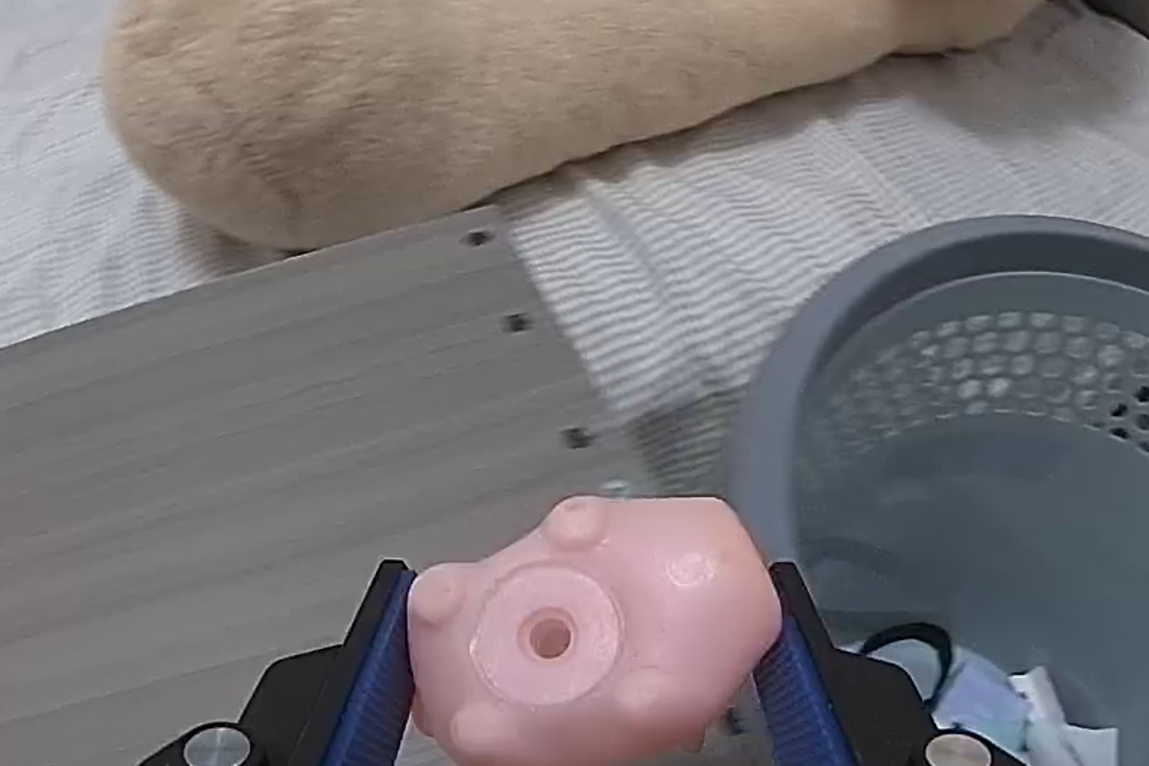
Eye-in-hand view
The vertical direction in the picture that takes the pink toy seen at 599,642 to the large teddy bear is up.
The grey perforated trash basket seen at 984,440 is placed, relative to the large teddy bear, to the right in this shot.
Left/right direction to push the grey perforated trash basket seen at 984,440 to the pink toy: left.
Pushing the pink toy to the large teddy bear moves it, in depth from the camera, farther
Pushing the pink toy to the grey perforated trash basket seen at 984,440 moves it, in depth from the camera, farther
The grey perforated trash basket seen at 984,440 is the target; the vertical direction the large teddy bear needs to travel in the image is down.
